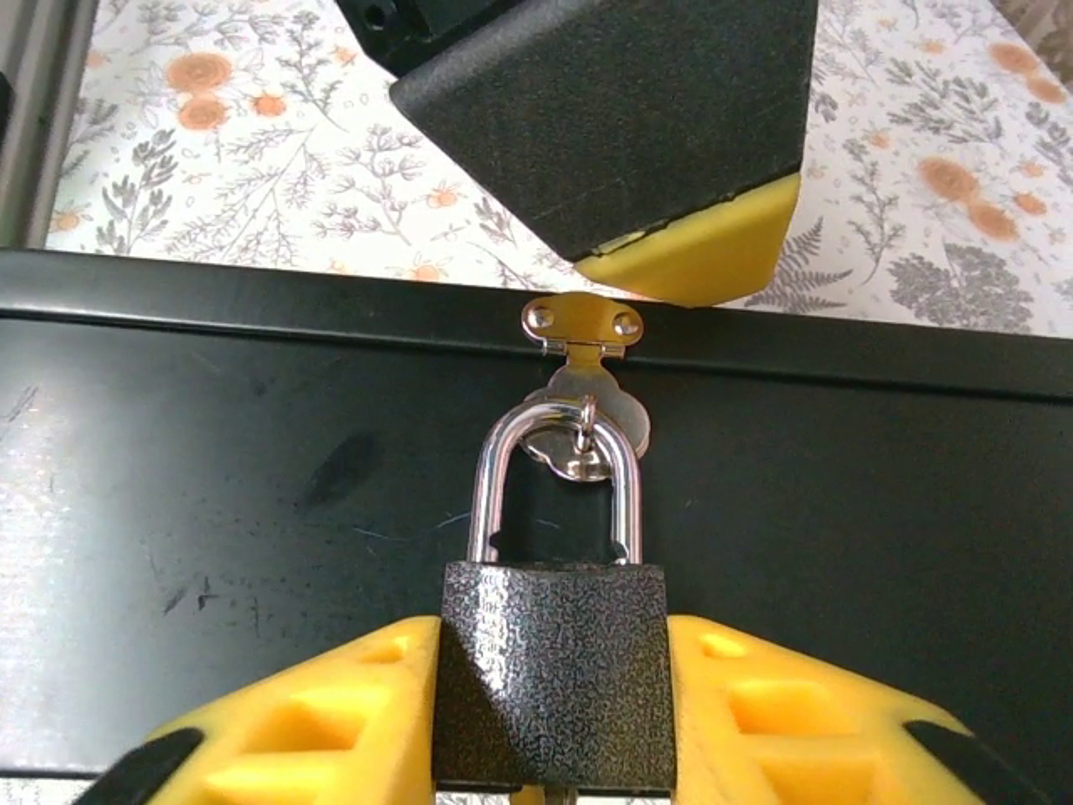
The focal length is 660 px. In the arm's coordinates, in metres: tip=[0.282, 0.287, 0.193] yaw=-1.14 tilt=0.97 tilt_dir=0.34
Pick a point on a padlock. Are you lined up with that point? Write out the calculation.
Padlock: at (554, 666)
Where the gripper would land, going straight down: (549, 651)
Gap right in the image ~ -0.001 m
Gap up in the image ~ -0.004 m
Image right, in the arm's axes = (cos(yaw), sin(yaw)) = (cos(-1.14), sin(-1.14)) = (0.418, -0.909)
Image up, in the arm's axes = (-sin(yaw), cos(yaw)) = (0.909, 0.418)
Move = gap right * image right + gap up * image up = -0.001 * (0.418, -0.909) + (-0.004) * (0.909, 0.418) = (-0.004, -0.001) m
Goal = tip + move = (0.282, 0.287) + (-0.004, -0.001) = (0.278, 0.286) m
Distance to move = sqrt((-0.004)**2 + (-0.001)**2) = 0.004 m
Lined up (within 0.02 m)? 0.004 < 0.02, so yes
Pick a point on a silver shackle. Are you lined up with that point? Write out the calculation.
Silver shackle: at (530, 418)
Where the gripper would land, going straight down: (549, 651)
Gap right in the image ~ -0.003 m
Gap up in the image ~ 0.037 m
Image right, in the arm's axes = (cos(yaw), sin(yaw)) = (cos(-1.14), sin(-1.14)) = (0.418, -0.909)
Image up, in the arm's axes = (-sin(yaw), cos(yaw)) = (0.909, 0.418)
Move = gap right * image right + gap up * image up = -0.003 * (0.418, -0.909) + 0.037 * (0.909, 0.418) = (0.032, 0.018) m
Goal = tip + move = (0.282, 0.287) + (0.032, 0.018) = (0.314, 0.305) m
Distance to move = sqrt(0.032**2 + 0.018**2) = 0.037 m
Lined up (within 0.02 m)? 0.037 >= 0.02, so no
